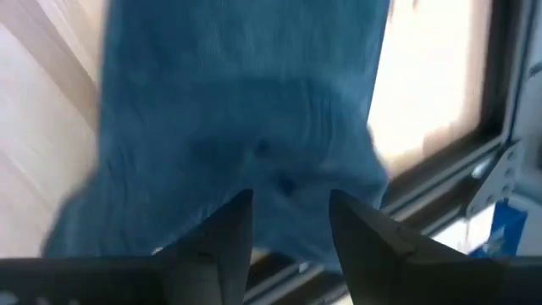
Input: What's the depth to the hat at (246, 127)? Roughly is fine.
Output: It's about 15 centimetres away.
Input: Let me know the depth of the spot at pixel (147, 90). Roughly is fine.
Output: Roughly 13 centimetres.
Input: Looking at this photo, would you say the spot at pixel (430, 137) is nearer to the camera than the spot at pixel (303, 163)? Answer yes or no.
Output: no
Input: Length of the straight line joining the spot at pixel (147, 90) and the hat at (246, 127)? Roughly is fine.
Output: Around 5 centimetres, point to point.
